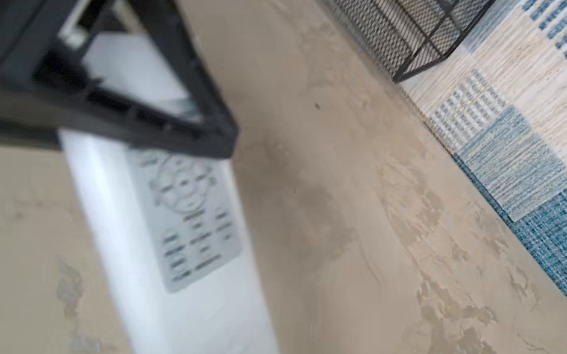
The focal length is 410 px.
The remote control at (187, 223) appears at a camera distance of 16 centimeters.
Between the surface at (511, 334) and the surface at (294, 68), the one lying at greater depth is the surface at (294, 68).
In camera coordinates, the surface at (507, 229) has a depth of 52 centimeters.
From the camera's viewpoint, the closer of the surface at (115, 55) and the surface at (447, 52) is the surface at (115, 55).
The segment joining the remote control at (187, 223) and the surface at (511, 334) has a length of 44 centimeters.
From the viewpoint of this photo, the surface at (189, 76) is 16 centimeters away.
